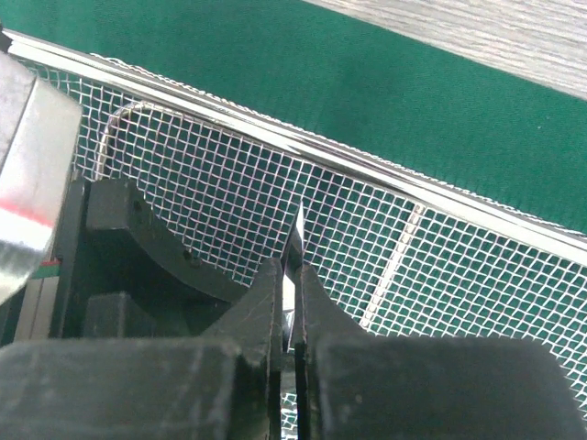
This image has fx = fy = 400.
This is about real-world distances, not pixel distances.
(1) Estimate the distance that separates pixel (481,242) and pixel (90,127). Round it.
Solution: 20 cm
(2) what is distance of pixel (371,192) to the camera
Round it.
Solution: 19 cm
(3) Of pixel (90,127) and pixel (30,422), which is a longer way from the camera?
Solution: Pixel (90,127)
